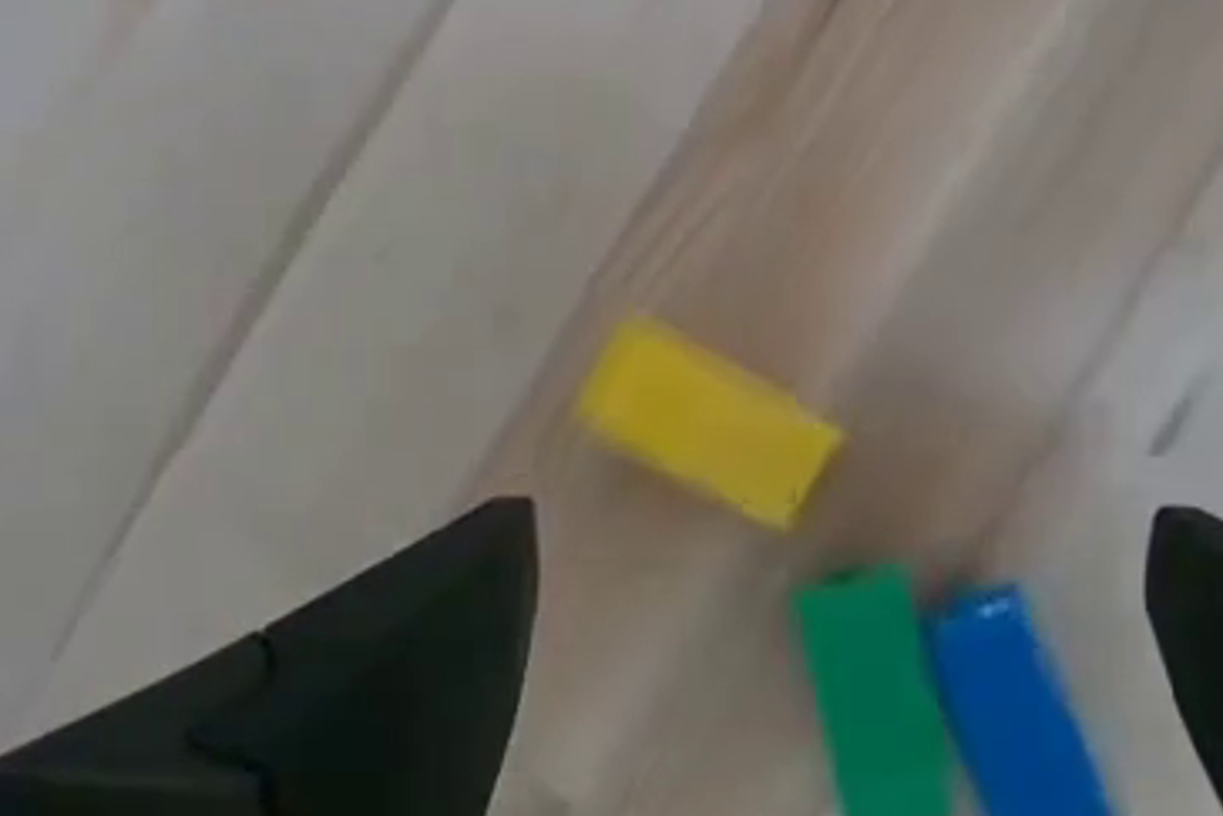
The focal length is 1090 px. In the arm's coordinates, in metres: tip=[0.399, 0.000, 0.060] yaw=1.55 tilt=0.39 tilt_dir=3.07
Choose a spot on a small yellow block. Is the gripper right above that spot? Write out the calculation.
Small yellow block: at (670, 404)
Going straight down, the gripper lands at: (806, 492)
Error right in the picture ≈ -0.020 m
Error up in the picture ≈ 0.014 m
Picture right, in the arm's axes = (cos(yaw), sin(yaw)) = (cos(1.55), sin(1.55)) = (0.021, 1.000)
Picture up, in the arm's axes = (-sin(yaw), cos(yaw)) = (-1.000, 0.021)
Move = error right × picture right + error up × picture up = -0.020 × (0.021, 1.000) + 0.014 × (-1.000, 0.021) = (-0.014, -0.020) m
Target = tip + move = (0.399, 0.000) + (-0.014, -0.020) = (0.385, -0.020) m
Length of the move = √((-0.014)² + (-0.020)²) = 0.024 m
Lined up (within 0.02 m)? 0.024 ≥ 0.02, so no
